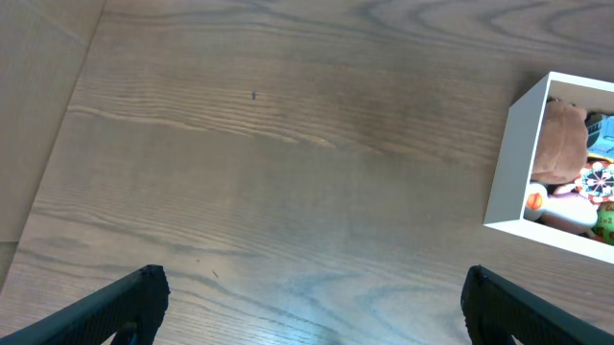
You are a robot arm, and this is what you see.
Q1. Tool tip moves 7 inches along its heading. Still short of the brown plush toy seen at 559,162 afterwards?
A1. yes

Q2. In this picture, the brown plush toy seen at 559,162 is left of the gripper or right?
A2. right

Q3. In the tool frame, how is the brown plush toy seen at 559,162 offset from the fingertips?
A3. right: 11.9 inches, down: 3.2 inches and forward: 10.6 inches

